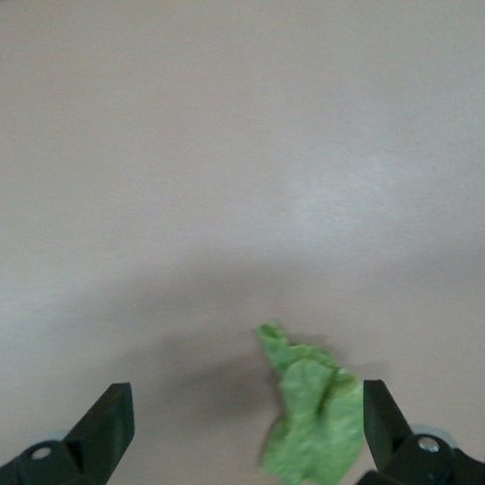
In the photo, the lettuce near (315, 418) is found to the right of the gripper.
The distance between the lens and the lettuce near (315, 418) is 24.4 centimetres.
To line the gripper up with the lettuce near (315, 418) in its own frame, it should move 3.7 centimetres to the right and 5.9 centimetres down.
